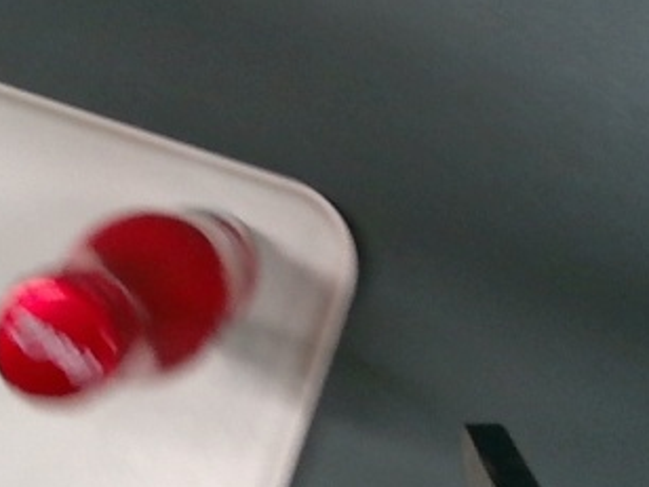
| depth to the point at (374, 184) | 34.9 cm |
| the point at (7, 74) to the point at (74, 391) dist | 18.7 cm |
| Euclidean distance the point at (55, 315) to the point at (321, 405) | 17.0 cm |
| measured distance the point at (489, 24) to the point at (24, 464) | 27.6 cm |
| depth at the point at (55, 315) | 20.6 cm |
| closer one (the point at (74, 391), the point at (489, 24)) | the point at (74, 391) |
